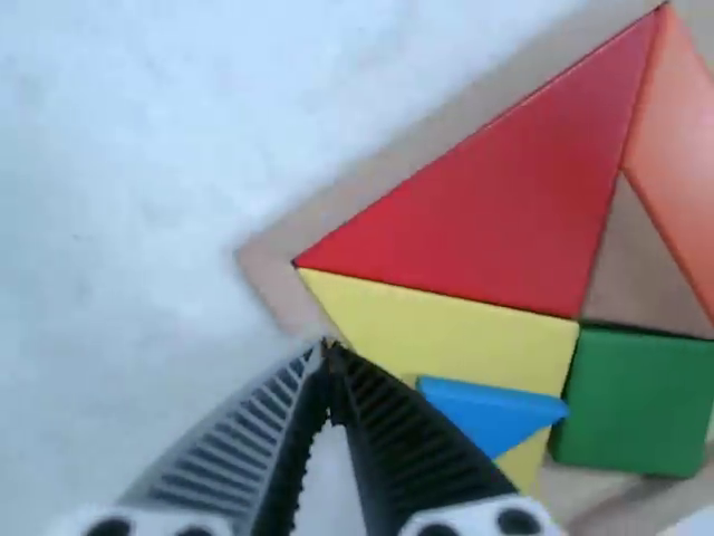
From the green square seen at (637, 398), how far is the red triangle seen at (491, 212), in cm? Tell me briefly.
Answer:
The distance is about 5.5 cm.
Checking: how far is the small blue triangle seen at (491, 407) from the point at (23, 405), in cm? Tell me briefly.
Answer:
It comes to 11.4 cm.
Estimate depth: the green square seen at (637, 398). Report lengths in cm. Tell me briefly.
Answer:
Maybe 11.6 cm.
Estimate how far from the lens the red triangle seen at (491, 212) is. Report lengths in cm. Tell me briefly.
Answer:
Around 10.9 cm.
